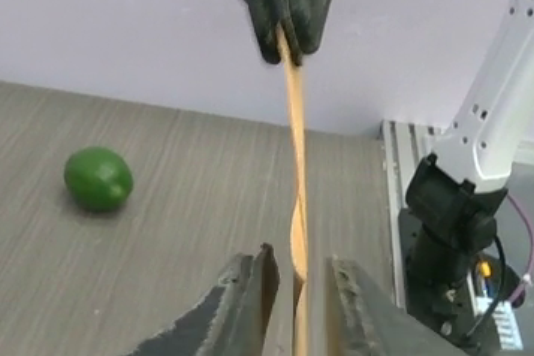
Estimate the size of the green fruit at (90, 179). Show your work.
True size ≈ 7.0 cm
Endpoints: (65, 179), (132, 179)
Apparent size = 132 − 65 = 67 px
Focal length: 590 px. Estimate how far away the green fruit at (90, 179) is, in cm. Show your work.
Distance = focal length × true size / apparent size = 590 × 7.0 / 67 = 61.6 cm
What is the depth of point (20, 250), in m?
0.597
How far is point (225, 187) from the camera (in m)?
0.722
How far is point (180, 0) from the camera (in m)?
0.782
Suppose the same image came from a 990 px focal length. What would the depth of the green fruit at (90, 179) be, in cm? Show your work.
Distance = focal length × true size / apparent size = 990 × 7.0 / 67 = 103.4 cm
